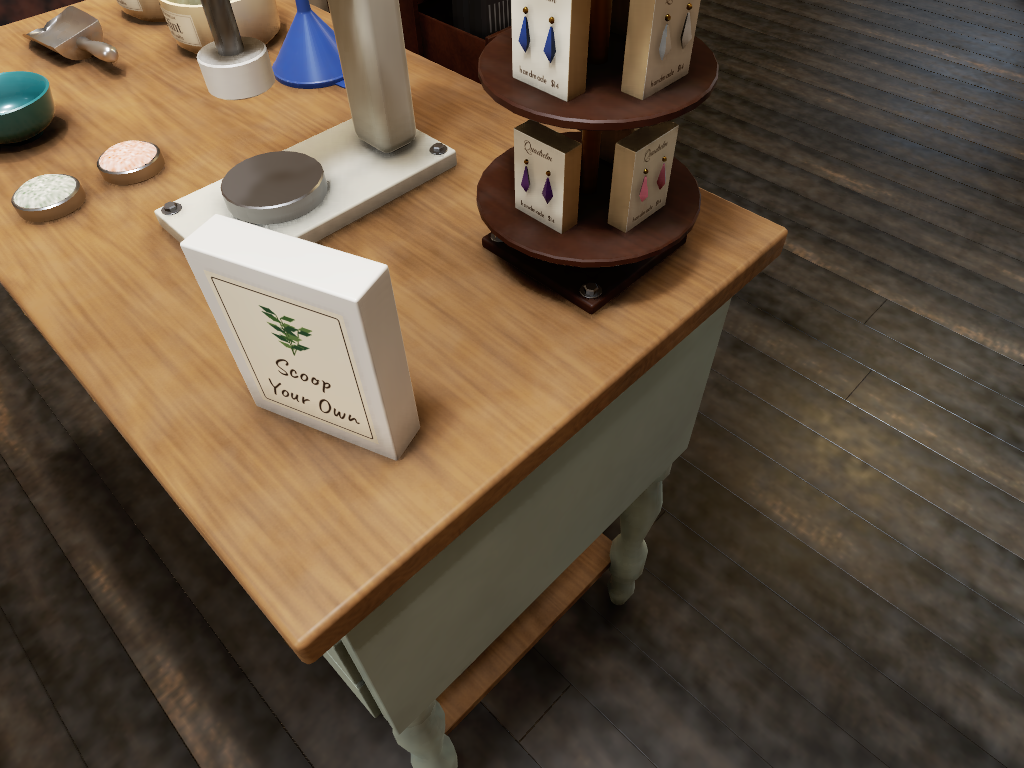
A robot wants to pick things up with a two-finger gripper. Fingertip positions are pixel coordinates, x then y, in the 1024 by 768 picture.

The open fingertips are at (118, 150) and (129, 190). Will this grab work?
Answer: Yes

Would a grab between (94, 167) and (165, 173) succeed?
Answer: Yes

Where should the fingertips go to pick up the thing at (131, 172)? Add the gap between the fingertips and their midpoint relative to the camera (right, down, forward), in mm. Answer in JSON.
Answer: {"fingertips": [[93, 179], [172, 155]], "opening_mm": 85, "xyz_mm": [-415, -238, 765]}

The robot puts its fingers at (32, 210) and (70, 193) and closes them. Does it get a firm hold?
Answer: No

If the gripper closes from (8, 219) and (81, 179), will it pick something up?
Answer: Yes

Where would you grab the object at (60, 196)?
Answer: [[7, 218], [93, 187]]

